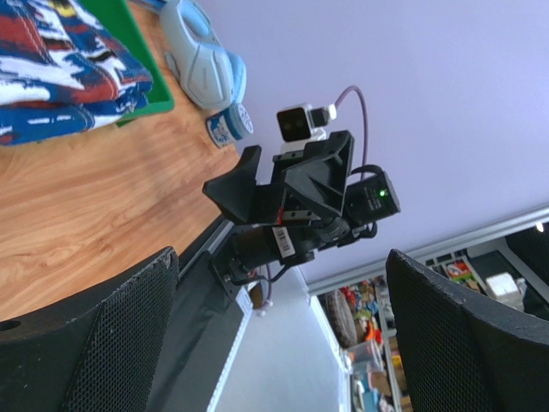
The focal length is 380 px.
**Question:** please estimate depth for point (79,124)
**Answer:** ~26.8 cm

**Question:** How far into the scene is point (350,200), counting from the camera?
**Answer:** ~47.1 cm

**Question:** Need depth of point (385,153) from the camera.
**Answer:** ~83.7 cm

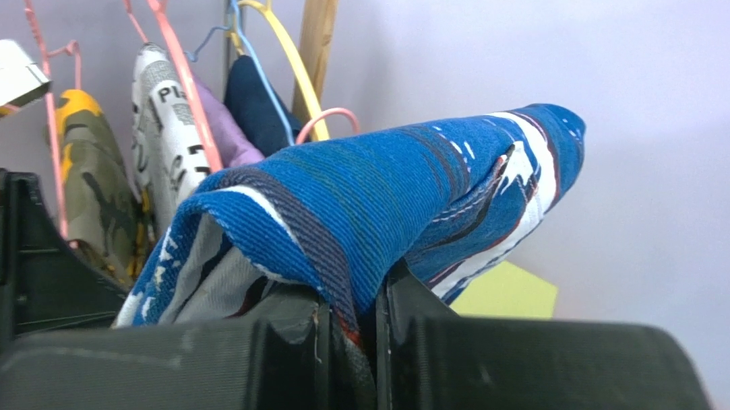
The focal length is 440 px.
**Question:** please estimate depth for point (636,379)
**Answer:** ~3.2 cm

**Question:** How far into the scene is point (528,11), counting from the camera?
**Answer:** ~60.6 cm

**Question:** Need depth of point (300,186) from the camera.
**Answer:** ~9.5 cm

